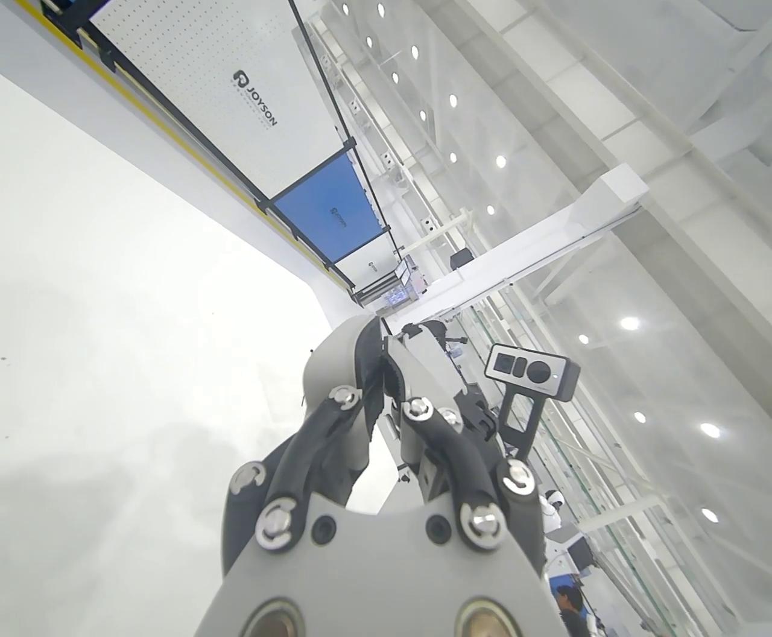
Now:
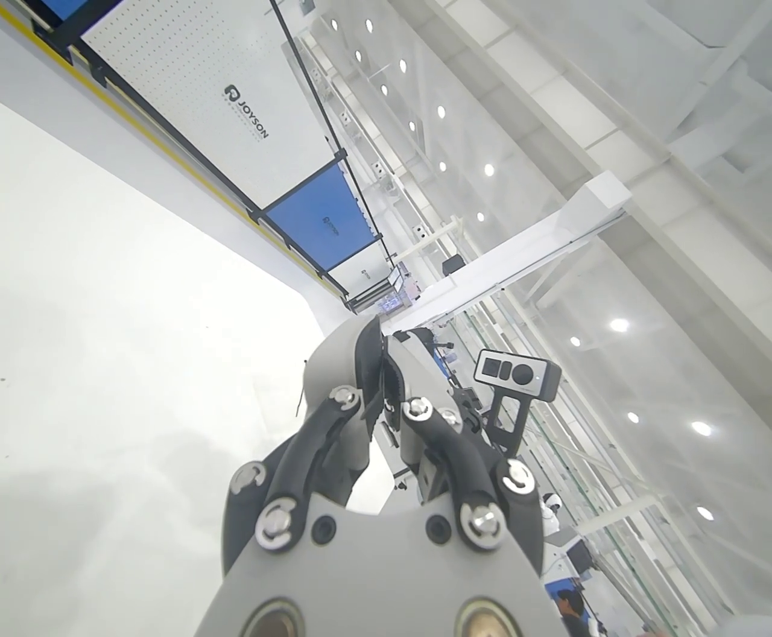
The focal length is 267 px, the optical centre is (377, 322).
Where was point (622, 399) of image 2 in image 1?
[629, 398]
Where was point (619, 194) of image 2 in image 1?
[636, 188]
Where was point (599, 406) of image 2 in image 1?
[606, 405]
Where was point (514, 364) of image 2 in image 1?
[529, 361]
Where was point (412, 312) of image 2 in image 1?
[419, 306]
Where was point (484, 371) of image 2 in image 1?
[495, 367]
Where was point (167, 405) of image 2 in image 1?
[171, 395]
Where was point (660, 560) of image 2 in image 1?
[661, 559]
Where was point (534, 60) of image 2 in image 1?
[551, 46]
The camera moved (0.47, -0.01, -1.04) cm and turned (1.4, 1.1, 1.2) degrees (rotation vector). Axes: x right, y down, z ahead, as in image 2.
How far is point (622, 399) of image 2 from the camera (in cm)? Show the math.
Match in image 1: (629, 398)
Lens distortion: small
Without the rotation = (629, 398) rotated by (-1.4, -1.1, -1.2) degrees = (623, 398)
Parallax in x = 623 − 622 = 1 px, too small to triangulate
Depth ≈ 352.3 cm
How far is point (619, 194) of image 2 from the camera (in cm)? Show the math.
Match in image 1: (636, 188)
Lens distortion: small
Without the rotation = (636, 188) rotated by (-1.4, -1.1, -1.2) degrees = (621, 193)
Parallax in x = 621 − 619 = 2 px, too small to triangulate
Depth ≈ 237.8 cm
